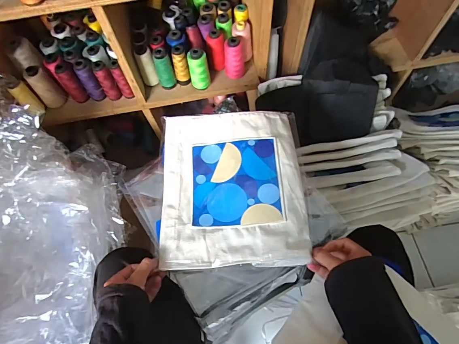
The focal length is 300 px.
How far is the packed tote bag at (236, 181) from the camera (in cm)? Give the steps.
Endpoints: (236, 112), (235, 264)
True size ≈ 26.6 cm
Size in pixels = √((236 - 235)² + (264 - 112)²) = 152 px
Depth = focal length × true size / size in pixels = 300 × 26.6 / 152 = 52.5 cm
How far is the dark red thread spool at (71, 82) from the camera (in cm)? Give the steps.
Endpoints: (59, 63), (81, 103)
True size ≈ 11.9 cm
Size in pixels = √((81 - 59)² + (103 - 63)²) = 46 px
Depth = focal length × true size / size in pixels = 300 × 11.9 / 46 = 77.6 cm
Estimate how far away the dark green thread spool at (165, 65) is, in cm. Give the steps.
Endpoints: (158, 47), (170, 89)
True size ≈ 11.4 cm
Size in pixels = √((170 - 158)² + (89 - 47)²) = 44 px
Depth = focal length × true size / size in pixels = 300 × 11.4 / 44 = 77.7 cm
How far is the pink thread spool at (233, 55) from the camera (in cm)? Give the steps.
Endpoints: (234, 36), (235, 79)
True size ≈ 11.3 cm
Size in pixels = √((235 - 234)² + (79 - 36)²) = 43 px
Depth = focal length × true size / size in pixels = 300 × 11.3 / 43 = 78.8 cm
